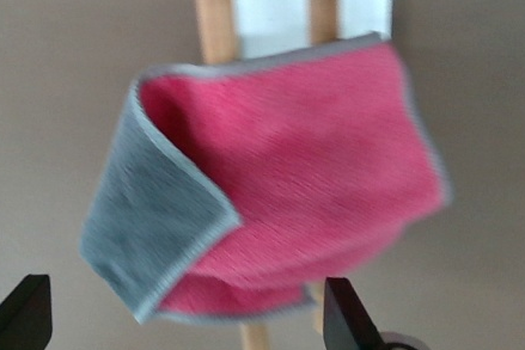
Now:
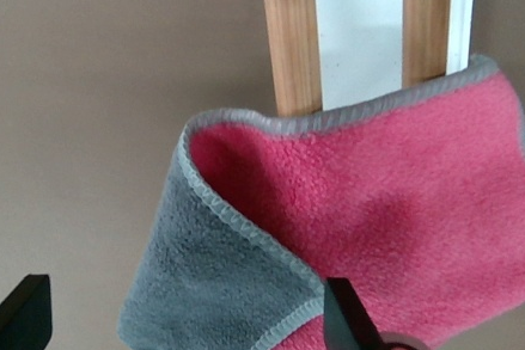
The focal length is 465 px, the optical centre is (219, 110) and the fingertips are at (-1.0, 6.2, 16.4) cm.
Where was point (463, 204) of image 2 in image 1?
[350, 143]
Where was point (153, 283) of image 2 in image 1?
[107, 202]
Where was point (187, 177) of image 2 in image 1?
[135, 113]
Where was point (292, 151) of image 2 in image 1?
[214, 91]
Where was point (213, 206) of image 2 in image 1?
[151, 135]
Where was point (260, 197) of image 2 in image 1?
[189, 131]
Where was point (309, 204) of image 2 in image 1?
[225, 134]
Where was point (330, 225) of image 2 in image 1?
[242, 151]
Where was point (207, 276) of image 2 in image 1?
[147, 195]
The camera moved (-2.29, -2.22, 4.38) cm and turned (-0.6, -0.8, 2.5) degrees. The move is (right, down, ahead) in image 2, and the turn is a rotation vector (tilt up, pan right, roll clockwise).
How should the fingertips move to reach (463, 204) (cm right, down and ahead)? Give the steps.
In image 1: (350, 143)
Lens distortion: small
Without the rotation = (350, 143) rotated by (0.6, 0.8, -2.5) degrees = (358, 132)
Parallax in x = 358 - 463 = -105 px
Pixels from centre = 358 - 219 = 139 px
Depth = (focal length * move right - pixels from centre * move ahead) / parallax = (465 * (-2.29) - 139 * 4.38) / (-105) = (-1064.85 - 608.82) / (-105) = -1673.67 / (-105) = 15.9 cm
Right of the camera = (x - centre x) * depth / focal length = (463 - 219) * 15.9 / 465 = 8.3 cm
Down from the camera = (y - centre y) * depth / focal length = (204 - 110) * 15.9 / 465 = 3.2 cm
Offset = (right, down, depth) - fingertips = (8.3, 3.2, 15.9) - (-1.0, 6.2, 16.4) = (9.3, -3.0, -0.5) cm
If I closed now, would that point be between the fingertips? no
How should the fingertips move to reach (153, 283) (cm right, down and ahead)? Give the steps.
In image 1: (107, 202)
Lens distortion: small
Without the rotation = (107, 202) rotated by (0.6, 0.8, -2.5) degrees = (118, 201)
Parallax in y = 201 - 283 = -82 px
Pixels from centre = 201 - 110 = 91 px
Depth = (focal length * move down - pixels from centre * move ahead) / parallax = (465 * (-2.22) - 91 * 4.38) / (-82) = (-1032.3 - 398.58) / (-82) = -1430.88 / (-82) = 17.4 cm
Right of the camera = (x - centre x) * depth / focal length = (153 - 219) * 17.4 / 465 = -2.5 cm
Down from the camera = (y - centre y) * depth / focal length = (283 - 110) * 17.4 / 465 = 6.5 cm
Offset = (right, down, depth) - fingertips = (-2.5, 6.5, 17.4) - (-1.0, 6.2, 16.4) = (-1.5, 0.3, 1.0) cm
If I closed now, would that point be between the fingertips? maybe
